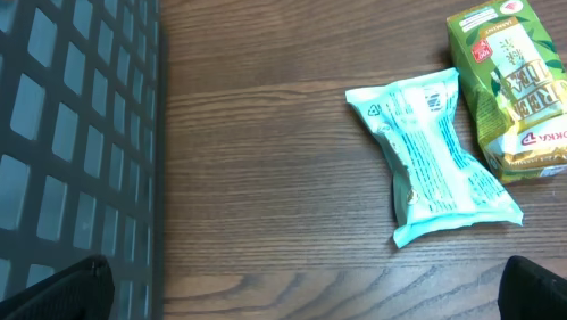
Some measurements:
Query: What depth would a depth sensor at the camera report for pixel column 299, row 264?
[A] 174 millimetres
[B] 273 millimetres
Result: [B] 273 millimetres
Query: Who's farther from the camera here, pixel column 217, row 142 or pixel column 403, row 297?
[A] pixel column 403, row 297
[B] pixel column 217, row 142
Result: [B] pixel column 217, row 142
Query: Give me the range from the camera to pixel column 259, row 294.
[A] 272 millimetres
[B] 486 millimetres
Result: [A] 272 millimetres
